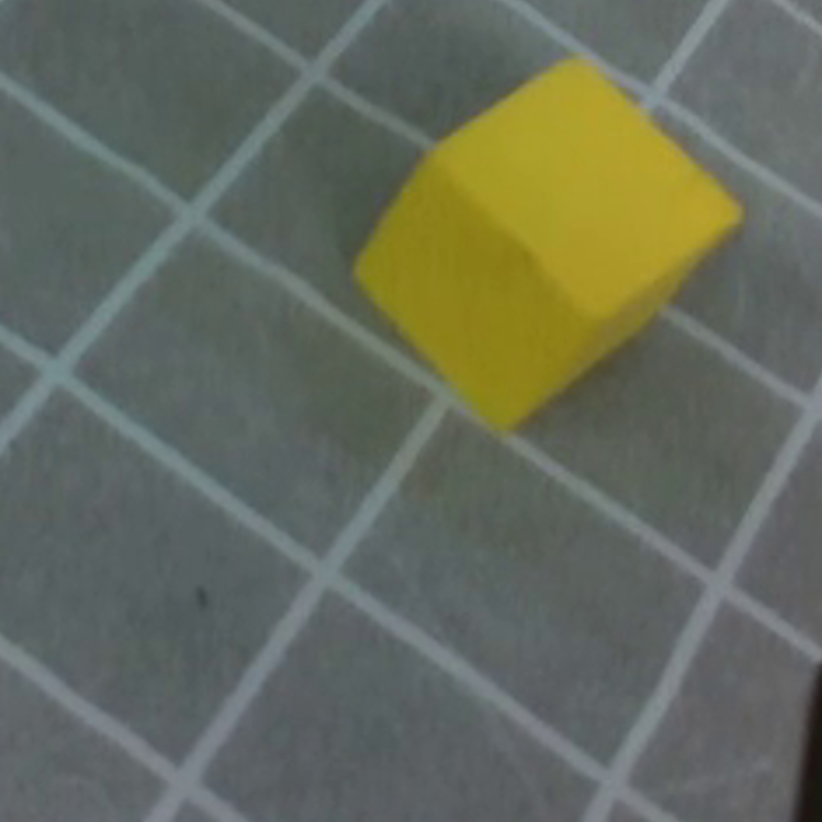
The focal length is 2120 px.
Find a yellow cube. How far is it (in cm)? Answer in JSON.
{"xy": [547, 229], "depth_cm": 30.4}
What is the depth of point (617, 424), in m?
0.332
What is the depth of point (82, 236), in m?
0.327
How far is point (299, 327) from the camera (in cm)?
32.7
